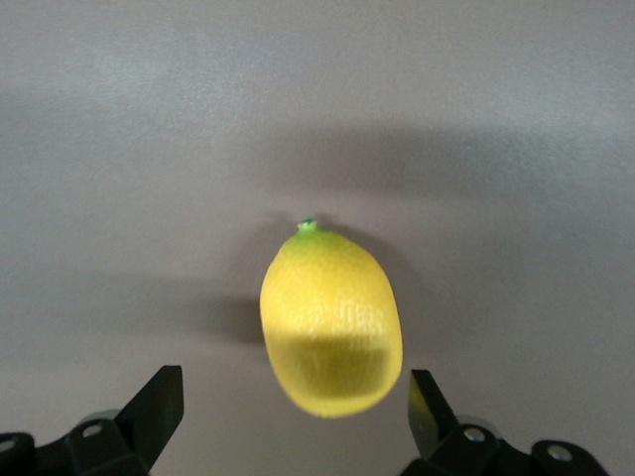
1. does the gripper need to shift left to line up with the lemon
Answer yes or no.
No.
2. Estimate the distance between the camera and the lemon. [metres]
0.153 m.
